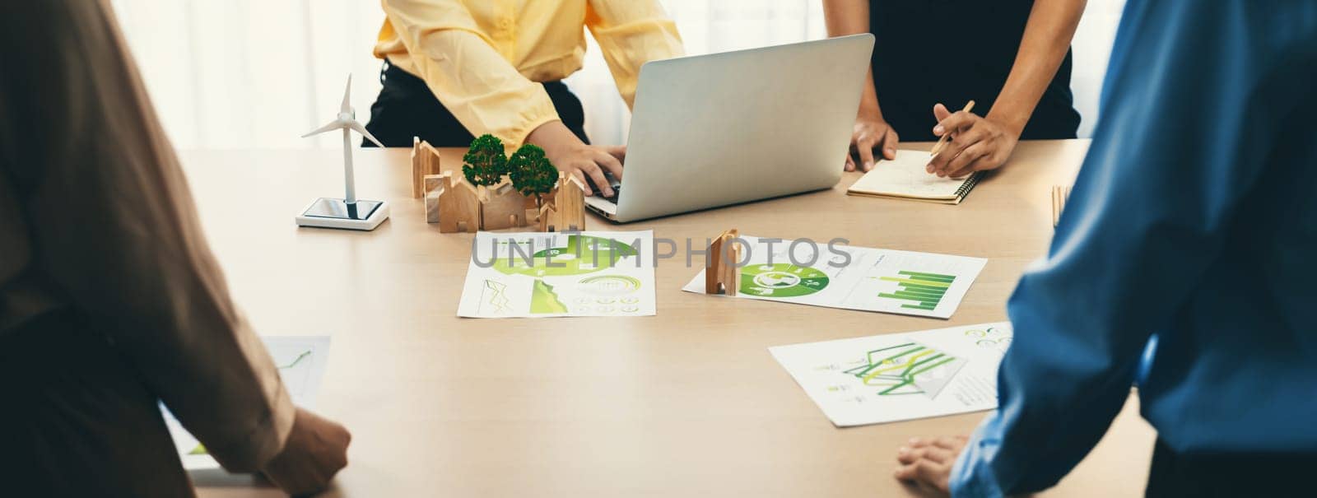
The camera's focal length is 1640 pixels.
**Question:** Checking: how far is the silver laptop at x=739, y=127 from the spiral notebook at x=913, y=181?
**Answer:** 0.29 metres.

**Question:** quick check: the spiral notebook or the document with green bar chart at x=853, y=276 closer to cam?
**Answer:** The document with green bar chart.

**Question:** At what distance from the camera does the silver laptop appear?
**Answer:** 1.89 metres.

